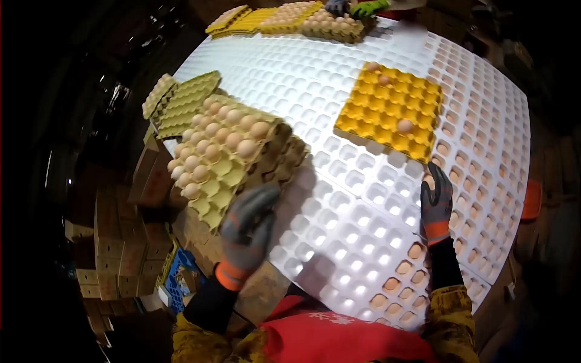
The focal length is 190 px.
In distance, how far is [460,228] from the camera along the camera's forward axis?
1.279 ft

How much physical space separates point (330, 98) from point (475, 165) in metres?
0.529

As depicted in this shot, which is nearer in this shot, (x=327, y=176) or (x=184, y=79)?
(x=327, y=176)

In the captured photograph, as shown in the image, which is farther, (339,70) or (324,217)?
(339,70)

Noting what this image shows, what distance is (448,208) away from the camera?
0.999 feet

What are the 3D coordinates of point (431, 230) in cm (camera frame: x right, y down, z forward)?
(25.7, 9.3, 32.4)

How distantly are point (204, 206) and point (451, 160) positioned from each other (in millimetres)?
658

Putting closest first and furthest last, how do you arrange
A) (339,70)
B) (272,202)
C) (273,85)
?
1. (272,202)
2. (339,70)
3. (273,85)

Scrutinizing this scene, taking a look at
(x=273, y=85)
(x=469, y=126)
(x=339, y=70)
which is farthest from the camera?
(x=273, y=85)

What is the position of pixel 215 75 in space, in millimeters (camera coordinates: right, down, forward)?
(-385, -451, 590)

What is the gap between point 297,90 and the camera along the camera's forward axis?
629 millimetres

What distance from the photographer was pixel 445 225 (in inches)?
12.29

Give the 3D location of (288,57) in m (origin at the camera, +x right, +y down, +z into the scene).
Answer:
(-0.097, -0.592, 0.703)

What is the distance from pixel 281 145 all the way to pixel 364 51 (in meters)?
0.585

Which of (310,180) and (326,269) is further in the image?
(310,180)

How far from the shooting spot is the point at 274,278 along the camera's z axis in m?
1.486

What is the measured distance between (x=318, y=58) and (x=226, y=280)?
32.09 inches

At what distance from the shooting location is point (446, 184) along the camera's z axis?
0.319 metres

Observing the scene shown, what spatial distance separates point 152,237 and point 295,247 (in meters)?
2.139

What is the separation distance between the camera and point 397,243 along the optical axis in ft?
1.558

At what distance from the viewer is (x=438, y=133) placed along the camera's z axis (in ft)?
1.468

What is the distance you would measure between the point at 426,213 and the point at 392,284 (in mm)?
240

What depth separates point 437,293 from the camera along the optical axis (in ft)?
0.910
